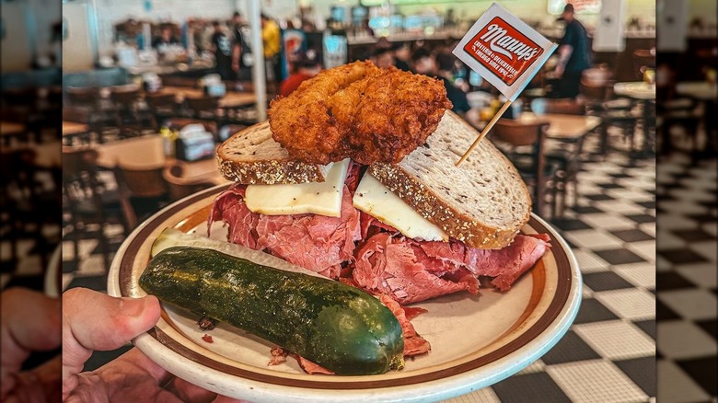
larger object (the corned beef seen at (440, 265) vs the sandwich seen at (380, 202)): the sandwich
